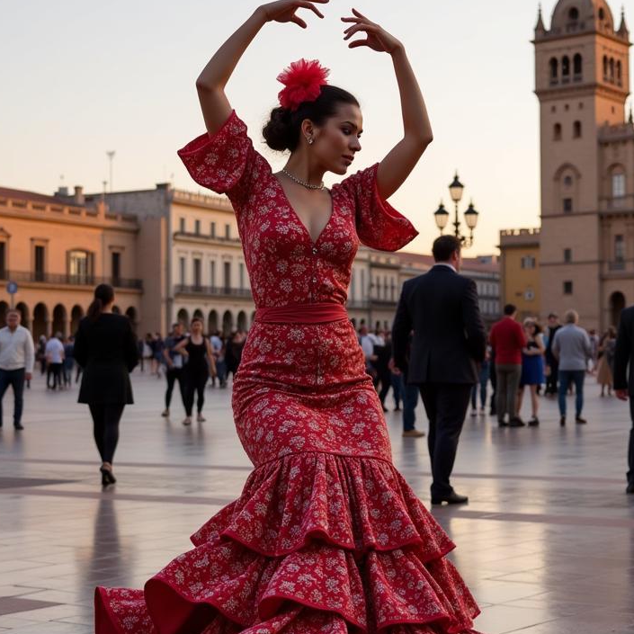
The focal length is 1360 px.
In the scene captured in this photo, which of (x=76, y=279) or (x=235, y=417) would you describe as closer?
(x=235, y=417)

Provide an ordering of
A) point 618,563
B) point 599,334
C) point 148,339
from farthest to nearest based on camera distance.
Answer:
1. point 599,334
2. point 148,339
3. point 618,563

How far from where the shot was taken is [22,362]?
1714 cm

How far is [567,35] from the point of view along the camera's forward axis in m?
78.5

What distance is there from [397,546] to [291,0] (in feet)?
4.88

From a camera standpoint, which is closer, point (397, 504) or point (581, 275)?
point (397, 504)

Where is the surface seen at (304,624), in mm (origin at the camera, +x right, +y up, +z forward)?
(-30, -724, 3218)

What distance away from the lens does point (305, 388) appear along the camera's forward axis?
3634 mm

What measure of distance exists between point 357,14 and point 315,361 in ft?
3.22

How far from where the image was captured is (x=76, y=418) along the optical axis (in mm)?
19986

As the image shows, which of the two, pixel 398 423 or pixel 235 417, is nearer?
pixel 235 417

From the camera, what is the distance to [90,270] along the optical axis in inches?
2865

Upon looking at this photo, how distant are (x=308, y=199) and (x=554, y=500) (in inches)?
221

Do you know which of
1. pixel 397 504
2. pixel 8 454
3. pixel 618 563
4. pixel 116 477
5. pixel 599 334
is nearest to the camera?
pixel 397 504

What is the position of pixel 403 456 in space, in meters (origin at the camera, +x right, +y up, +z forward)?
(0.80, -1.28, 12.55)

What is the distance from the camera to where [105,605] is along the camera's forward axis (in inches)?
137

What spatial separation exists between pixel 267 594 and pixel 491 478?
7.41 m

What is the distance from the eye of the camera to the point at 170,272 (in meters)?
77.0

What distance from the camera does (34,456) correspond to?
13.1 metres

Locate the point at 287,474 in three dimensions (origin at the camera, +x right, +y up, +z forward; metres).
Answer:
(-0.07, -0.40, 3.45)

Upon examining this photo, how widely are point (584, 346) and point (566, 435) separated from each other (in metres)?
3.07

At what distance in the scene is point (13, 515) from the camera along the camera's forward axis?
27.3 feet

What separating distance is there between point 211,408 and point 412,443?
895cm
